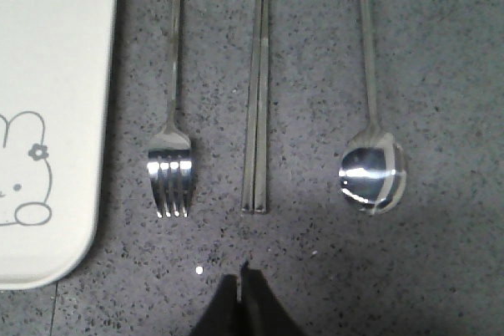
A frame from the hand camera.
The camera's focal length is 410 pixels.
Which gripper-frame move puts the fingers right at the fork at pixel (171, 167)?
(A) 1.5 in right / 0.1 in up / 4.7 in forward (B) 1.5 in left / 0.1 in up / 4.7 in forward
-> B
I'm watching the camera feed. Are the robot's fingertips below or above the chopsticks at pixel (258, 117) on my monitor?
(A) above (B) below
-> B
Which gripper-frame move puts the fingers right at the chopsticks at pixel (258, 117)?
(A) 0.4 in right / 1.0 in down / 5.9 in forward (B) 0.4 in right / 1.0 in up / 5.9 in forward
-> B
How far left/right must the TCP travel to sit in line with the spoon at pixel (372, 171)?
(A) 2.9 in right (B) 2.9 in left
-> A
